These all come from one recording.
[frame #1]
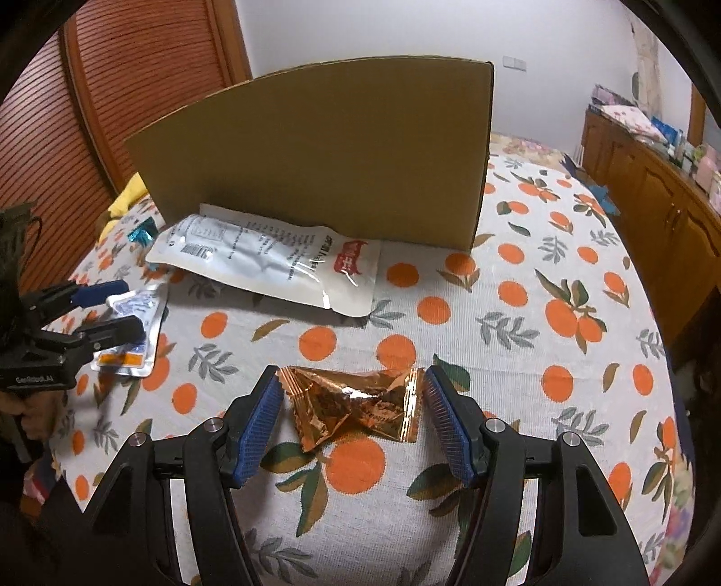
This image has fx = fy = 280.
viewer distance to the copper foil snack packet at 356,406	10.9 centimetres.
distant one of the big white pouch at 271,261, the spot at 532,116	The spot at 532,116.
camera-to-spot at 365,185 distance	15.9 centimetres.
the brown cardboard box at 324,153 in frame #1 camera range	14.7 centimetres.
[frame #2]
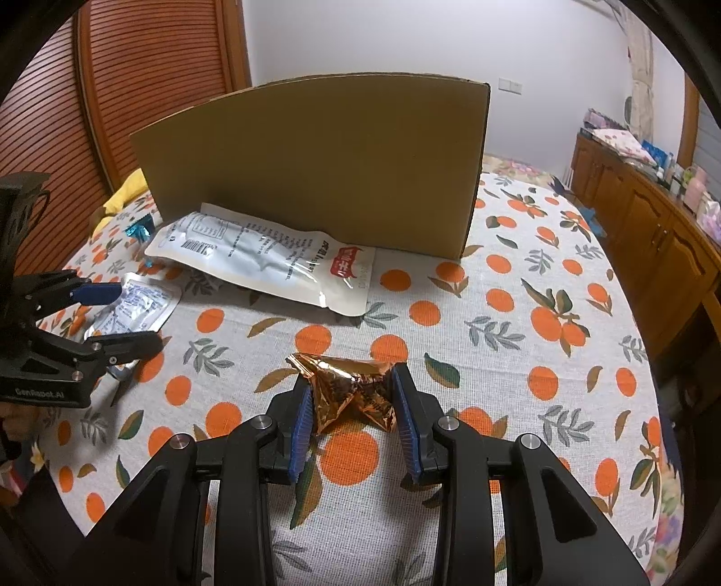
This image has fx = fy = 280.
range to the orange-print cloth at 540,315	14.9 centimetres.
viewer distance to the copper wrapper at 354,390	10.7 centimetres.
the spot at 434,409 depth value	8.7 centimetres.
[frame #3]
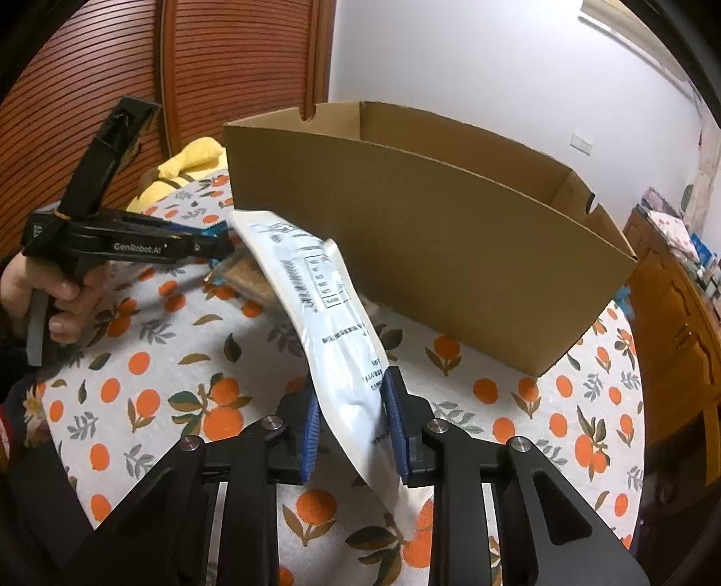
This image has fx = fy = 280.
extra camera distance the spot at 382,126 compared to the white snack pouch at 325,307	21.8 centimetres.
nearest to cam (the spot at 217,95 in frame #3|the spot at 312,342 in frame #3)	The spot at 312,342 in frame #3.
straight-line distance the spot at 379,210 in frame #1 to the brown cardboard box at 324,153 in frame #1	5.1 centimetres.
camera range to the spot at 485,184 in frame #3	11.6 centimetres.
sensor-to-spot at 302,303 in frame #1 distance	16.5 centimetres.
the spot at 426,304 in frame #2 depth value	16.4 centimetres.
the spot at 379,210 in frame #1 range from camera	17.2 centimetres.
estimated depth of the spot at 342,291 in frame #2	16.6 centimetres.
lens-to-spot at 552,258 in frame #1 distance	16.2 centimetres.
